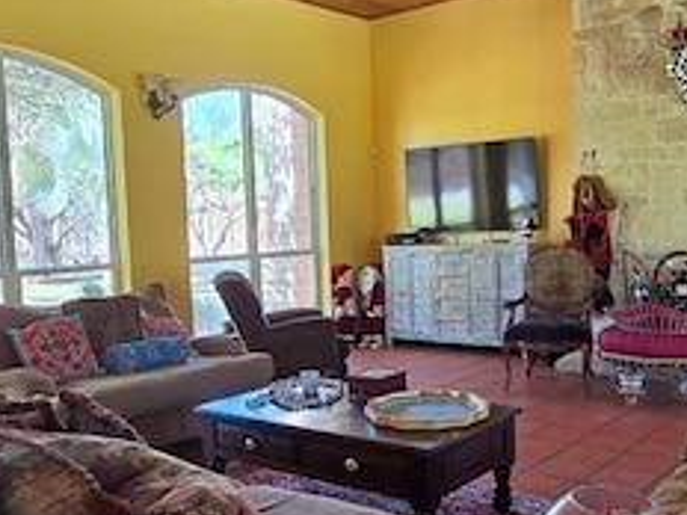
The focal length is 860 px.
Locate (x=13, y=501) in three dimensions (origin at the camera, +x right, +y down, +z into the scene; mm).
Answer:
(-583, 433, 1528)

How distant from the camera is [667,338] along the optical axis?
4913mm

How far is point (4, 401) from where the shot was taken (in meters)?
2.36

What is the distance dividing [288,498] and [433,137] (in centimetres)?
569

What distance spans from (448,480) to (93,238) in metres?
3.84

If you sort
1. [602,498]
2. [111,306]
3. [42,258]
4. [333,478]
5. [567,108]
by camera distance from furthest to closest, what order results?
[567,108], [42,258], [111,306], [333,478], [602,498]

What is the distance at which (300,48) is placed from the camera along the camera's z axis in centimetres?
740

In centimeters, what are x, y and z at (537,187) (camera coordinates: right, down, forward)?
(160, -57, 700)

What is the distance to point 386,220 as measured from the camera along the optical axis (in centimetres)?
820

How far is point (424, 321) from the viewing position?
7.34 m

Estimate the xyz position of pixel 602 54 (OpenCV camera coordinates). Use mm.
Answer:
(1860, -1450, 6119)

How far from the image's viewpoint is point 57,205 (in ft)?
19.2

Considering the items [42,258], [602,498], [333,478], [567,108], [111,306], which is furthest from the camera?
[567,108]

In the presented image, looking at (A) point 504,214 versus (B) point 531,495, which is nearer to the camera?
(B) point 531,495

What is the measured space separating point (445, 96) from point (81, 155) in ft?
10.8

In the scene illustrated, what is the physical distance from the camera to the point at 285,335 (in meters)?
5.35

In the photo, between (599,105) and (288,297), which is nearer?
(599,105)

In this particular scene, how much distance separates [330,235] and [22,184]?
9.46ft

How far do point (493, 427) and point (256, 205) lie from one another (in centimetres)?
439

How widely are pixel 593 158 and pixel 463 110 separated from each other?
162 centimetres

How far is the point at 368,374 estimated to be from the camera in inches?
145

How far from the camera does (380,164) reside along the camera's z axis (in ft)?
26.9

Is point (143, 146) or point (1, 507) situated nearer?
point (1, 507)
